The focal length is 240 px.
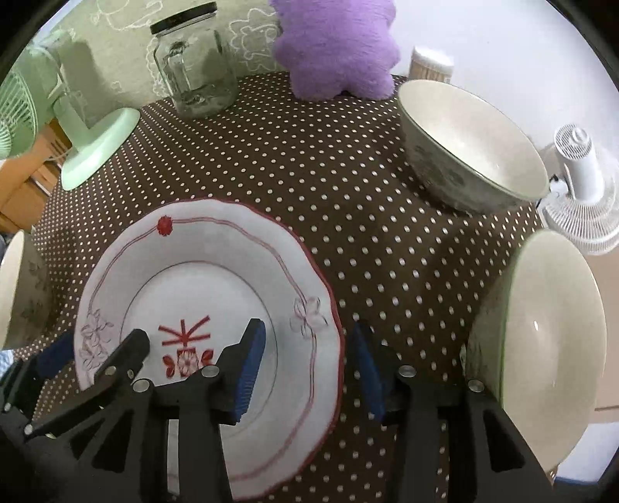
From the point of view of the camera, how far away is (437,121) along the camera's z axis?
141mm

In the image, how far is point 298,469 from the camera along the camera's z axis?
0.248 feet

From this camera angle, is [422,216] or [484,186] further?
[422,216]

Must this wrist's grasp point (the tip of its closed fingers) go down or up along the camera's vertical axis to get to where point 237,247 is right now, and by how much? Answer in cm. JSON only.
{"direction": "up", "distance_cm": 4.6}

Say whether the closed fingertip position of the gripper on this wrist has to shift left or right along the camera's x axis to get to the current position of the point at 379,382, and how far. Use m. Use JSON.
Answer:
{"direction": "right", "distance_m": 0.024}

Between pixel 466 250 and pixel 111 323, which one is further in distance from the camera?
pixel 466 250

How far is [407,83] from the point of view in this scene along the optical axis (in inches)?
4.77

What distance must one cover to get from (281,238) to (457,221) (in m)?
0.14

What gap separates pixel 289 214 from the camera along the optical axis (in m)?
0.16

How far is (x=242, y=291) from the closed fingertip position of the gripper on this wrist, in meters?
0.04

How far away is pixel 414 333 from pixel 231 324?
0.353 feet

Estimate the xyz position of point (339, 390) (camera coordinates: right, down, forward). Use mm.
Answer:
(13, 53, 91)

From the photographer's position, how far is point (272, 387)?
4.45 inches

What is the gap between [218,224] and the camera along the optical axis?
128 millimetres

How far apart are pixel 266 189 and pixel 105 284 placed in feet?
0.45

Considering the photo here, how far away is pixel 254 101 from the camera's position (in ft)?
0.74

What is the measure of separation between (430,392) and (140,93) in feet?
1.63

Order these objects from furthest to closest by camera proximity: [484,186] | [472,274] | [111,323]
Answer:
[472,274], [111,323], [484,186]

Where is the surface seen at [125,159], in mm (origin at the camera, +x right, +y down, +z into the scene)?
(-224, -129, 207)

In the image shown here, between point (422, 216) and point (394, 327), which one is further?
point (422, 216)

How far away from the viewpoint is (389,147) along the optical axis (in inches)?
7.33

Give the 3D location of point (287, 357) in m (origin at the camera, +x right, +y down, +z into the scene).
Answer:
(-0.010, 0.047, 0.114)

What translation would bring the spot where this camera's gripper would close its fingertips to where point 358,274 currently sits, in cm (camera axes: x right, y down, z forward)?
(3.0, -3.1, 1.5)

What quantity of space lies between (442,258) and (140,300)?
0.21m

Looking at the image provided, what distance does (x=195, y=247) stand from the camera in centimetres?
13.3

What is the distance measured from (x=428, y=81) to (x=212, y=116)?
226mm

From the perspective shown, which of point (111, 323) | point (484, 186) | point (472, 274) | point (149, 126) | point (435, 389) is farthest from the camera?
point (149, 126)
